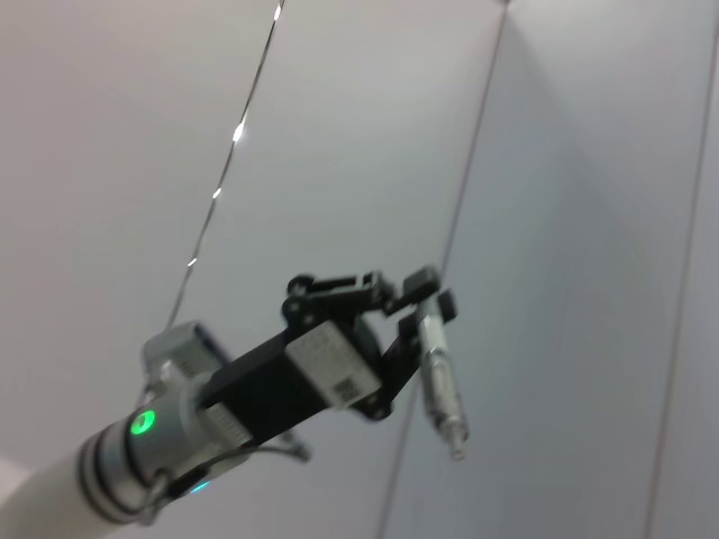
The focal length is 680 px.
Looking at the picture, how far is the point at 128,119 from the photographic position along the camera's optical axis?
876 millimetres

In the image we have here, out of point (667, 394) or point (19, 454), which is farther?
point (19, 454)

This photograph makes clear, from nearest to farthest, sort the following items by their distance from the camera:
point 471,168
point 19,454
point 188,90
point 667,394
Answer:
point 667,394, point 19,454, point 188,90, point 471,168

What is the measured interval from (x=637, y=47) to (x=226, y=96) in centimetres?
53.3

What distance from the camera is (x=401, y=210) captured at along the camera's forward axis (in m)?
1.022

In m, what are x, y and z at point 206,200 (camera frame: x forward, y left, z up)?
(0.909, 0.214, 0.094)

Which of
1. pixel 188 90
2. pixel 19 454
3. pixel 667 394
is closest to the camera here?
pixel 667 394

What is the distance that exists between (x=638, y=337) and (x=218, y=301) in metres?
0.514

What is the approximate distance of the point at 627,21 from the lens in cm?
86.9

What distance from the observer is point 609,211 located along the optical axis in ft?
2.618

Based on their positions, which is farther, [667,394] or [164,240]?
[164,240]

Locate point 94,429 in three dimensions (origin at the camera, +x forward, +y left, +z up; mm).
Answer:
(811, 321, -188)

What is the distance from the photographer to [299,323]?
0.399m

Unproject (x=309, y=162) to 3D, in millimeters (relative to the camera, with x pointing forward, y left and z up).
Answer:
(973, 82, 155)

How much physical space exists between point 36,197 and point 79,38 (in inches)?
8.25

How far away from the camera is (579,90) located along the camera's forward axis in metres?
0.909

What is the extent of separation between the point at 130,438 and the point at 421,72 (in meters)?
0.780

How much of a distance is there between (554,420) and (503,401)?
90 mm

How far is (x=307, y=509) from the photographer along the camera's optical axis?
90.8 centimetres

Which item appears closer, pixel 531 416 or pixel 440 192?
pixel 531 416

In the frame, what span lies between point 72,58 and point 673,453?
2.651 feet

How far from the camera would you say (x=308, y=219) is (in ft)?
3.160

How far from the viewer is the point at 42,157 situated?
0.826 meters
